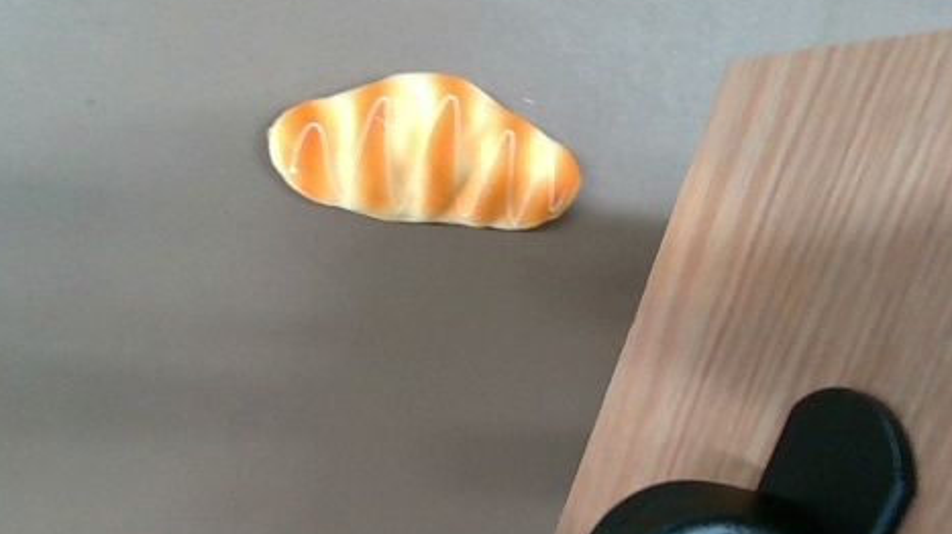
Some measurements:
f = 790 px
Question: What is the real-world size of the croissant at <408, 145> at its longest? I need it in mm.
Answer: 131 mm, roughly.

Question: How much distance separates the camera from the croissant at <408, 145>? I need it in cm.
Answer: Close to 32.1 cm.

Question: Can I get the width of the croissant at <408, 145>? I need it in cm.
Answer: Close to 6.0 cm.

